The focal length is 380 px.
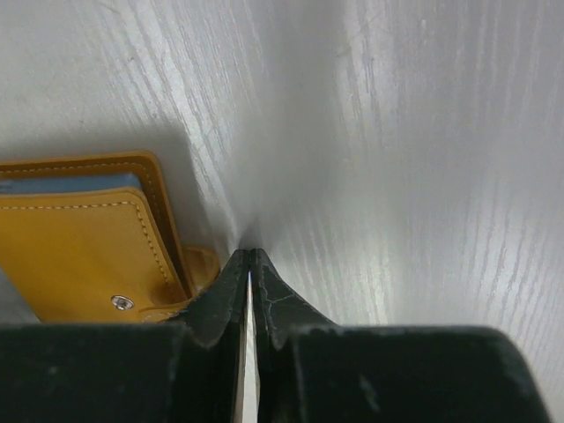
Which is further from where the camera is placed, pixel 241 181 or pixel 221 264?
pixel 221 264

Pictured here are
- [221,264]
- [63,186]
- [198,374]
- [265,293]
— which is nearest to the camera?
[198,374]

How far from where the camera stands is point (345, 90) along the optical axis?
11.4 cm

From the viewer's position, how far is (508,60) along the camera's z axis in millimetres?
109

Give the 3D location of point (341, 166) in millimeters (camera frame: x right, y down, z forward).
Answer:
(19, -15, 128)

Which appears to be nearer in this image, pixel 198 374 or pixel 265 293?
pixel 198 374

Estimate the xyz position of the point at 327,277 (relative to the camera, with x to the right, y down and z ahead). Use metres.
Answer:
(0.018, 0.027, 0.158)

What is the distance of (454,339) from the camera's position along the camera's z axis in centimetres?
3.4

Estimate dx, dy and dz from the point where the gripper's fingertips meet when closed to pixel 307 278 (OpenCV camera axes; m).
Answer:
(0.024, 0.010, 0.010)

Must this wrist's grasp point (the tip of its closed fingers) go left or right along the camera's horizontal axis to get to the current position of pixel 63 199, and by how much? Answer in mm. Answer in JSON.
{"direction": "left", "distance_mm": 52}

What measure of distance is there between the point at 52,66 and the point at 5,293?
11.8 centimetres

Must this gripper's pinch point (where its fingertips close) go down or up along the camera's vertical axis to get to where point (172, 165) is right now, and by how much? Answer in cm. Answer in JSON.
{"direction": "up", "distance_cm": 3.3}

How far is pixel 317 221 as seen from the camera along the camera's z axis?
14.2cm

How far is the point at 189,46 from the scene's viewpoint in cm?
10.6

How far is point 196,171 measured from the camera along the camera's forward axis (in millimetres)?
130

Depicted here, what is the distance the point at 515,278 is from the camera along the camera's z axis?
0.157 m

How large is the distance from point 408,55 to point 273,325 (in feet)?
0.269

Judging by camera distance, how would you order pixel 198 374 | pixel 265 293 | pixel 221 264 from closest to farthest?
1. pixel 198 374
2. pixel 265 293
3. pixel 221 264

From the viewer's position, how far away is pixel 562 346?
0.596 feet

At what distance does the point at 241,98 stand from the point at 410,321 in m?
0.123

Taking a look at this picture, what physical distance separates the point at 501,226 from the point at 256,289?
0.096 metres

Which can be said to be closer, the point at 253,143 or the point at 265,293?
the point at 265,293

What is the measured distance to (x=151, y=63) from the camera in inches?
4.28

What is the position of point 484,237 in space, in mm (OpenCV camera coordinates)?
(74, 10, 145)

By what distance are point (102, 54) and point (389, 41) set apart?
0.081 metres

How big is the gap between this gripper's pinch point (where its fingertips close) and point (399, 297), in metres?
0.067
